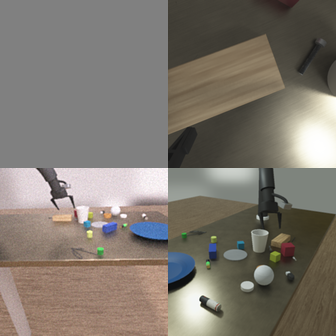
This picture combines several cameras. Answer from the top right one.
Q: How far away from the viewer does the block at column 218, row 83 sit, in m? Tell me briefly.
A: Around 0.156 m.
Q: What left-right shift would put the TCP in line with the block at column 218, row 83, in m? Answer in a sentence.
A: It's 0.051 m left.
